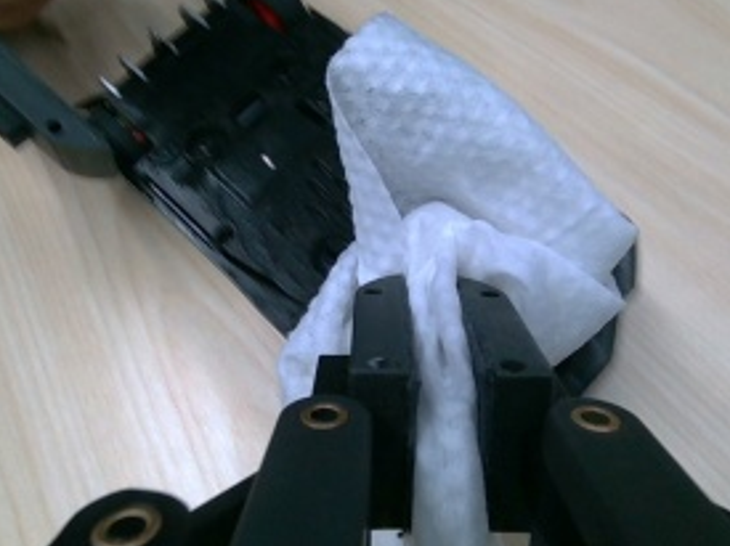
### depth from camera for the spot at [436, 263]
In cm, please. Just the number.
9.6

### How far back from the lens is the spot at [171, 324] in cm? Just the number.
15.6

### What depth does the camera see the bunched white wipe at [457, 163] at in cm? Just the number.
10.2

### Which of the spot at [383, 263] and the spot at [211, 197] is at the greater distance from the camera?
spot at [211, 197]

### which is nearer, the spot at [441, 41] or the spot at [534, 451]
spot at [534, 451]

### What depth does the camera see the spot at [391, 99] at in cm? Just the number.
9.9

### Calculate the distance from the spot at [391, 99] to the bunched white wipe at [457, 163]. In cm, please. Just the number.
1.6

